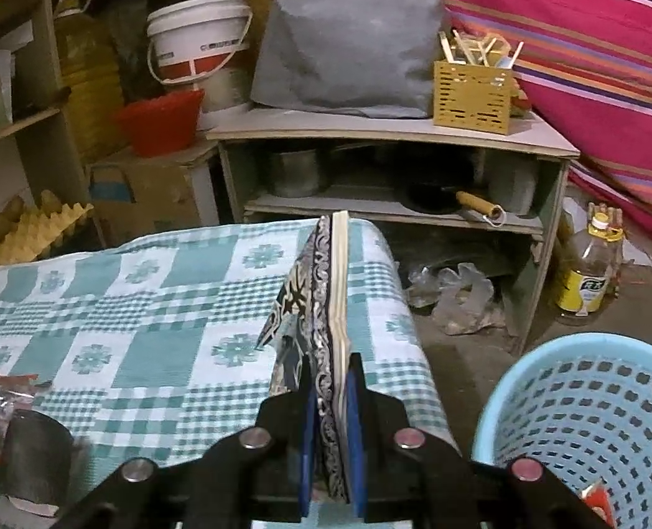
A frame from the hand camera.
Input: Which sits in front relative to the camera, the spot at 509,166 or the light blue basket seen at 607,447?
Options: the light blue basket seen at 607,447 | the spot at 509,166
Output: the light blue basket seen at 607,447
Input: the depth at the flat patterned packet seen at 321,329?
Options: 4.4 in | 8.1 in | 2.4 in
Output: 4.4 in
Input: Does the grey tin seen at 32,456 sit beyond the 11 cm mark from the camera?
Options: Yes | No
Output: Yes
